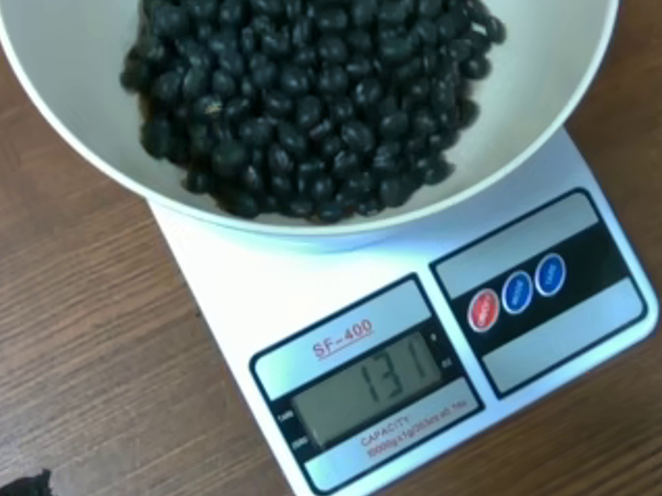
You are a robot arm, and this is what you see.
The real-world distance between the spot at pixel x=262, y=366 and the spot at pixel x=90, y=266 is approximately 8cm.
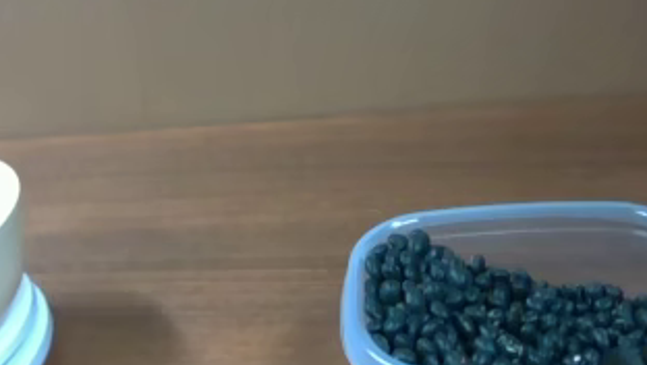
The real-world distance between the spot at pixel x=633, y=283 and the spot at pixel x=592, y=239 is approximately 3cm.
